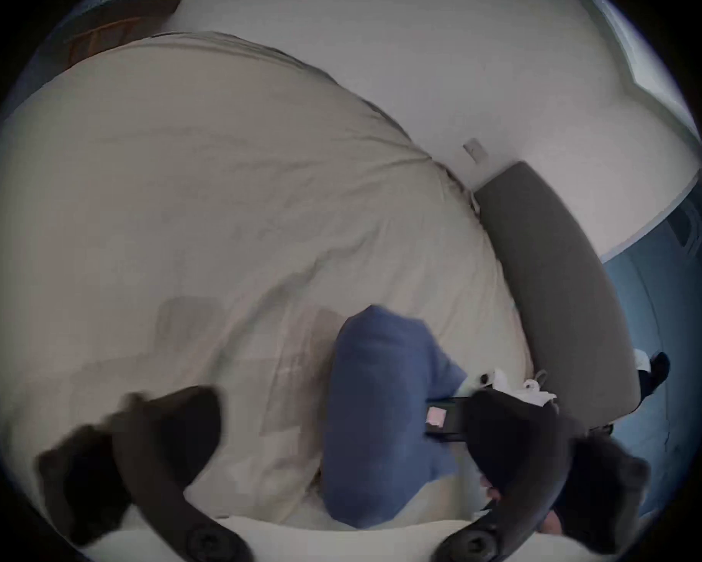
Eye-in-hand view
Operator: Point column 261, row 163 vs point column 210, row 245: is the first one nearer the camera? (yes/no)
Robot: no
Operator: Point column 330, row 169 vs point column 504, row 296: is the first one nearer the camera? (yes/no)
Robot: yes
Operator: Point column 195, row 142 vs point column 513, row 194: is the first one nearer the camera? (yes/no)
Robot: yes
